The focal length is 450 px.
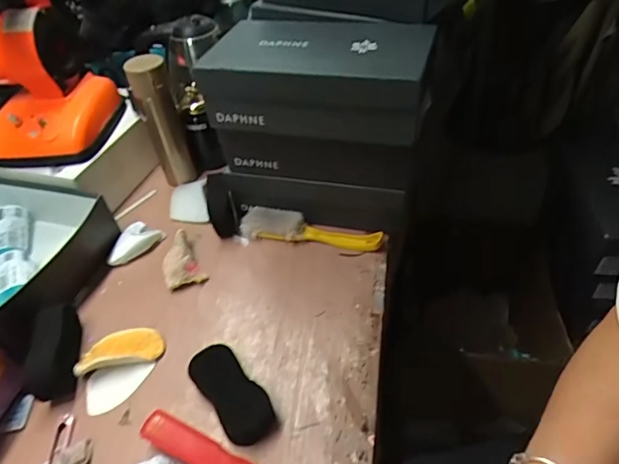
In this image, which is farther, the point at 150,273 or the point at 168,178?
the point at 168,178

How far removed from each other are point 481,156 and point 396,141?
61.2 cm

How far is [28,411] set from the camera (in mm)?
563

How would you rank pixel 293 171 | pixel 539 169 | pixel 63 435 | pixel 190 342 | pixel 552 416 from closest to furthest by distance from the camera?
pixel 552 416 → pixel 63 435 → pixel 190 342 → pixel 293 171 → pixel 539 169

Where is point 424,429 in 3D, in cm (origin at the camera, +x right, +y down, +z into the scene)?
(26.9, 46.2, 106.3)

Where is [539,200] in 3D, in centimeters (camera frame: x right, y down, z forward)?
(59.1, -8.0, 116.6)

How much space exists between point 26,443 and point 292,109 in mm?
523

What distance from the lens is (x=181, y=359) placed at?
0.615 m

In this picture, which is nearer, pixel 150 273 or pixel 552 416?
pixel 552 416

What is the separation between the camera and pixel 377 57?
631 mm

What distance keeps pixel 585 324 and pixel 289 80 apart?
75.5cm

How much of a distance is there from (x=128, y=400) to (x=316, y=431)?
0.242 metres

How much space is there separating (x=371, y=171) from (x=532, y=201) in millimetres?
520

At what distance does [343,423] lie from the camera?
525 millimetres

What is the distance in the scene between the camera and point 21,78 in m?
0.743

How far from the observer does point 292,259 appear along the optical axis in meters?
0.700

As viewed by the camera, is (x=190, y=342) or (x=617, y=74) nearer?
(x=190, y=342)

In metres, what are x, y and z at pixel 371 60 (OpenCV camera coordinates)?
(0.087, -0.239, 0.635)

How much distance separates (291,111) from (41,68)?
436 millimetres

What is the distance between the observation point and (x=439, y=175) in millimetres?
1028

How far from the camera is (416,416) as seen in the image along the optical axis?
104.3 centimetres

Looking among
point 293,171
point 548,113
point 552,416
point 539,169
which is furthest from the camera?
point 539,169

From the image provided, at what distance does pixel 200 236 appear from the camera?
76.8 centimetres
